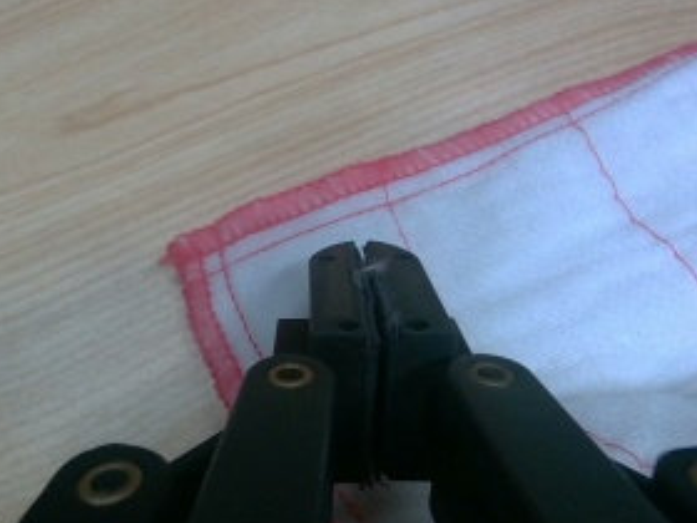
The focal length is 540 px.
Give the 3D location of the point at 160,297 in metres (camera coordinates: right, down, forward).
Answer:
(-0.040, 0.008, 0.113)

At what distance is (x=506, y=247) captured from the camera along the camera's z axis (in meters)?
0.120

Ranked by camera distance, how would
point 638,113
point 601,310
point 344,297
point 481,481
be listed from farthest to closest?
point 638,113, point 601,310, point 344,297, point 481,481

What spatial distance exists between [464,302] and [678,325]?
1.69 inches

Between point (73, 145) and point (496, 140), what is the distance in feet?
0.334

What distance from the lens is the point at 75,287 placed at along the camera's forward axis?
11.3cm

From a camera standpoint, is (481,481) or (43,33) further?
(43,33)

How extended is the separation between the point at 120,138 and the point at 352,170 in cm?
5.7

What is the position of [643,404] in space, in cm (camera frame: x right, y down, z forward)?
(4.9, 2.4, 9.3)

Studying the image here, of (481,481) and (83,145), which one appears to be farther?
(83,145)

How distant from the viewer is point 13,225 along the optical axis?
11.8 cm

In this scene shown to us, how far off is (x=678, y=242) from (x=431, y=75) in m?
0.068

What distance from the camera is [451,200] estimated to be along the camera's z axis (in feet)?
0.408

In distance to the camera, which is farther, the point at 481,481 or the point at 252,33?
the point at 252,33

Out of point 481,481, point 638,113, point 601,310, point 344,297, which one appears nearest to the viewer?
point 481,481

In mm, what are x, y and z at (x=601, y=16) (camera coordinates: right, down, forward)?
(66, -64, 146)

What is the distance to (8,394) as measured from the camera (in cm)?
10.4

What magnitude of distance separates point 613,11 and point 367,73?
0.068 m

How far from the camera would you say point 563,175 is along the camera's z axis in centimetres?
12.7

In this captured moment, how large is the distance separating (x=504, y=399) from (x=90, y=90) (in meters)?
0.123

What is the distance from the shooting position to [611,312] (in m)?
0.114

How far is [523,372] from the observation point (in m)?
0.075

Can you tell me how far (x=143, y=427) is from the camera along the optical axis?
10.3 centimetres
